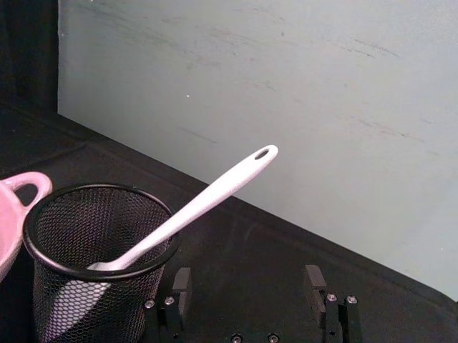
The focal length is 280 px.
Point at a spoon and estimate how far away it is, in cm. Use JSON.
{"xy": [70, 307], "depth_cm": 15.5}
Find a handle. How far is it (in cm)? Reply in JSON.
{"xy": [247, 169], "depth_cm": 17.8}
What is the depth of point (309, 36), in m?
0.60
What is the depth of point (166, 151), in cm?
81.5
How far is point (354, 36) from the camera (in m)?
0.57
